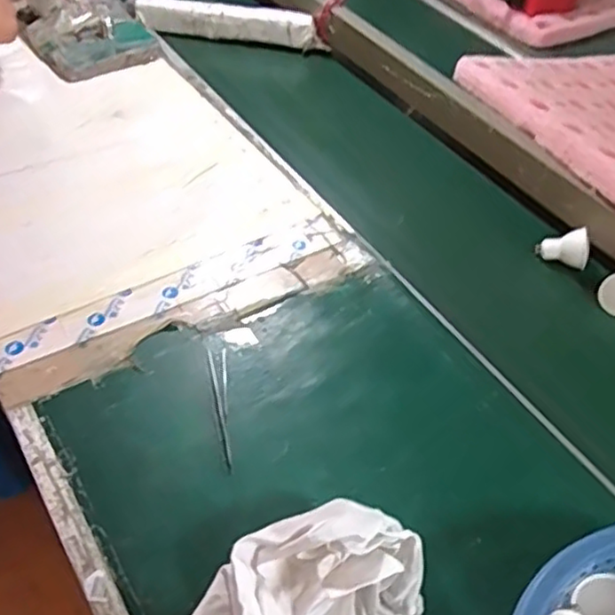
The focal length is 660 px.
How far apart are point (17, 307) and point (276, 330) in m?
0.256

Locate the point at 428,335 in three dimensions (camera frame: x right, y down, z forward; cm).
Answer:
(12.2, 2.8, 67.7)

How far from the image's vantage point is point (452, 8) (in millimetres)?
1285

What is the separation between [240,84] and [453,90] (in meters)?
0.377

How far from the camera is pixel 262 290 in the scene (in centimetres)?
69.9

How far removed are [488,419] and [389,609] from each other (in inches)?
8.34

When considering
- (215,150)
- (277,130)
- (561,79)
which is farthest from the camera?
(277,130)

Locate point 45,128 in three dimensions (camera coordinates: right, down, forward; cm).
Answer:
(-33.6, -23.0, 85.1)

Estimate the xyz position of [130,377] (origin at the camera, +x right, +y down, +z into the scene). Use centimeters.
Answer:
(-16.4, 6.5, 61.0)

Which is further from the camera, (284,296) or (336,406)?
(284,296)

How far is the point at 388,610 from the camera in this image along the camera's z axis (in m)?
0.455

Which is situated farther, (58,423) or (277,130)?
(277,130)

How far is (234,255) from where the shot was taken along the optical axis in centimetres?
73.3

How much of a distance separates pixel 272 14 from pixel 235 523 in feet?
2.742

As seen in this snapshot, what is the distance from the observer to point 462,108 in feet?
2.919

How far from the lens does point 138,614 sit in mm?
472

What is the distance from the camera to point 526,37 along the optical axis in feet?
3.802

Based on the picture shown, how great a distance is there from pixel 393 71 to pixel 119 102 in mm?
392

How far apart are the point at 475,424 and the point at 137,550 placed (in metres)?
0.309

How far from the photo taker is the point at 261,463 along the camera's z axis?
564mm

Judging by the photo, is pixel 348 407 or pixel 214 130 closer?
pixel 348 407

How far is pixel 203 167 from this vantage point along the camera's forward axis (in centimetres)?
83.9

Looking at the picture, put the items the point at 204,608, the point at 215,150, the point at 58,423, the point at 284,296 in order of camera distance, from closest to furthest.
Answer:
the point at 204,608 < the point at 58,423 < the point at 284,296 < the point at 215,150
